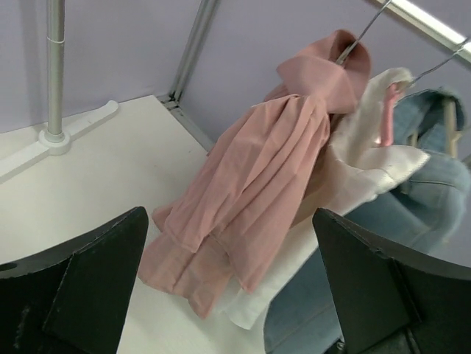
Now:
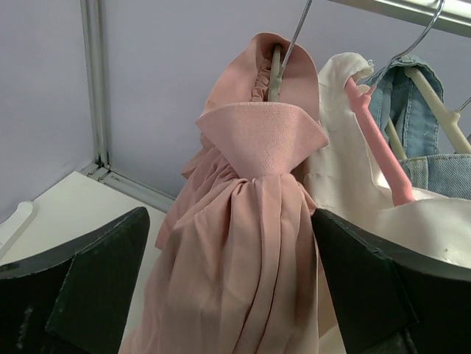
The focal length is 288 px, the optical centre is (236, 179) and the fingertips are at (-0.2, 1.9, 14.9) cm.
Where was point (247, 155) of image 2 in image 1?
[304, 83]
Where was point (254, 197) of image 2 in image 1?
[300, 103]
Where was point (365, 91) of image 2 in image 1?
[397, 91]
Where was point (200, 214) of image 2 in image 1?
[269, 102]
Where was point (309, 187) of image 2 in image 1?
[332, 136]
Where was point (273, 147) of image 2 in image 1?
[320, 84]
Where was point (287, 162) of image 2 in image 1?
[325, 95]
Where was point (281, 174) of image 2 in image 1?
[319, 99]
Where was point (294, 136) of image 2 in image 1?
[335, 84]
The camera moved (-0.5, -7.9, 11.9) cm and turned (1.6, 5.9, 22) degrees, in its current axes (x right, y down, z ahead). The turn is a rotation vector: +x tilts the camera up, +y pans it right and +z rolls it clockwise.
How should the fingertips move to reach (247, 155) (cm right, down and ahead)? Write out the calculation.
Match in image 1: (304, 83)
Lens distortion: small
With the camera's turn undone = (304, 83) rotated by (-1.6, -5.9, -22) degrees = (235, 80)
Parallax in y = 80 − 155 = -75 px
Pixels from centre = 80 − 179 = -99 px
Depth = (focal length × move down − pixels from centre × move ahead) ÷ parallax = (288 × (-7.9) − (-99) × 11.9) ÷ (-75) = (-2275.2 − (-1178.1)) ÷ (-75) = -1097.1 ÷ (-75) = 14.6 cm
Right of the camera = (x − centre x) × depth ÷ focal length = (247 − 236) × 14.6 ÷ 288 = 0.6 cm
Down from the camera = (y − centre y) × depth ÷ focal length = (155 − 179) × 14.6 ÷ 288 = -1.2 cm
From the fingertips = (right, down, depth) − fingertips = (0.6, -1.2, 14.6) − (-0.2, 1.9, 14.9) = (0.8, -3.1, -0.3) cm
Would the fingertips close on that exact spot? no
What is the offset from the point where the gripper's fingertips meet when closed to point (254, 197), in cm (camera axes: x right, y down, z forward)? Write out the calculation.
Match in image 1: (300, 103)
Lens distortion: small
With the camera's turn undone = (300, 103) rotated by (-1.6, -5.9, -22) degrees = (239, 100)
Parallax in y = 100 − 197 = -97 px
Pixels from centre = 100 − 179 = -79 px
Depth = (focal length × move down − pixels from centre × move ahead) ÷ parallax = (288 × (-7.9) − (-79) × 11.9) ÷ (-97) = (-2275.2 − (-940.1)) ÷ (-97) = -1335.1 ÷ (-97) = 13.8 cm
Right of the camera = (x − centre x) × depth ÷ focal length = (254 − 236) × 13.8 ÷ 288 = 0.9 cm
Down from the camera = (y − centre y) × depth ÷ focal length = (197 − 179) × 13.8 ÷ 288 = 0.9 cm
From the fingertips = (right, down, depth) − fingertips = (0.9, 0.9, 13.8) − (-0.2, 1.9, 14.9) = (1.1, -1.0, -1.1) cm
Would the fingertips close on that exact spot? maybe
